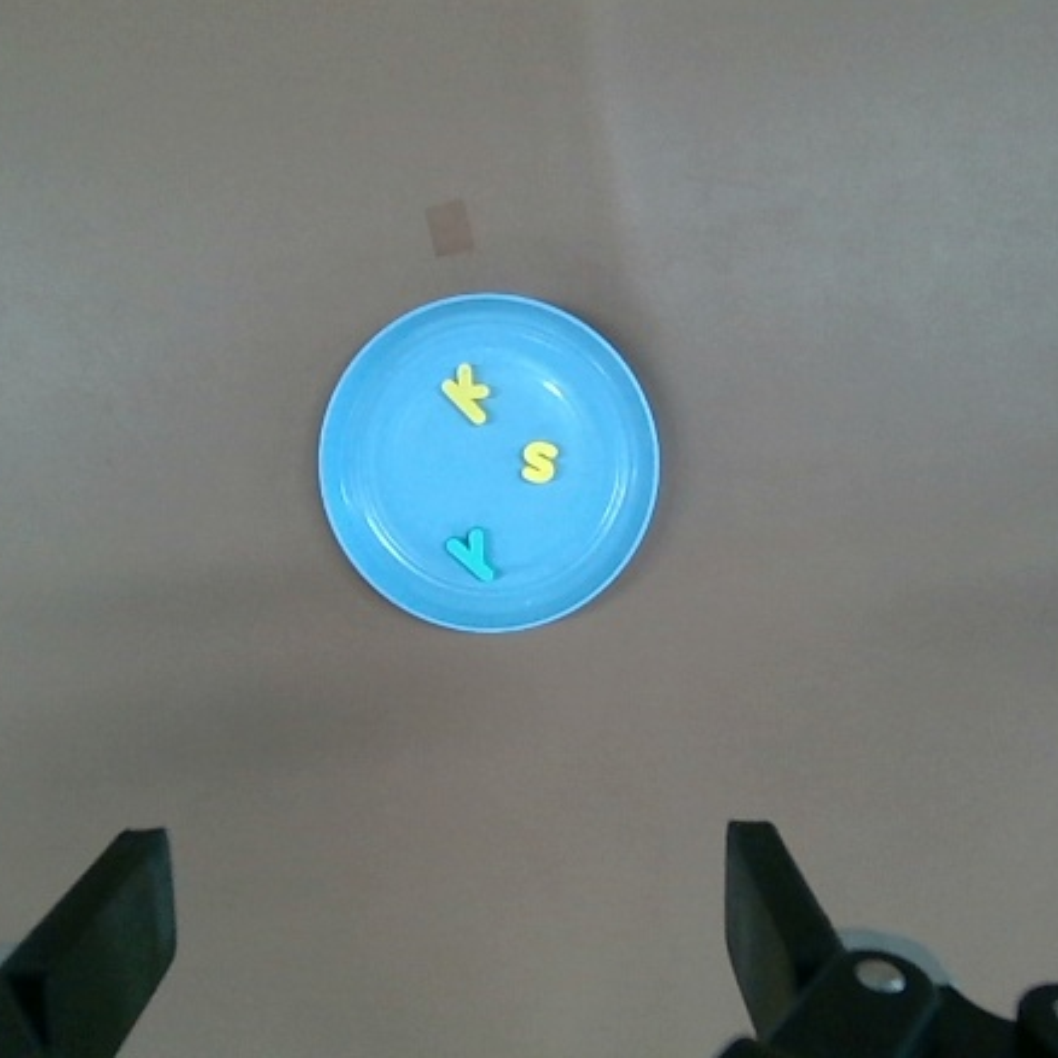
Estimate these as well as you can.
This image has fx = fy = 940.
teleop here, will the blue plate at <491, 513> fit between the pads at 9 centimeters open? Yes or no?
No.
